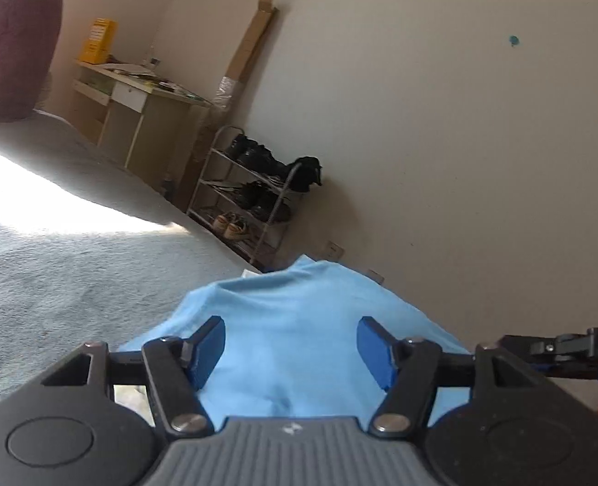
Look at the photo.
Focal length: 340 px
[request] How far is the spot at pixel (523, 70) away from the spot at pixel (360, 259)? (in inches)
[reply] 47.4 in
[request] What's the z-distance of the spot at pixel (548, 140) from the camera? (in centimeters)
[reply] 116.2 cm
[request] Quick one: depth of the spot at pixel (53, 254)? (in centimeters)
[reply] 29.5 cm
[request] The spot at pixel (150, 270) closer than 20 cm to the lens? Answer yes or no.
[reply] no
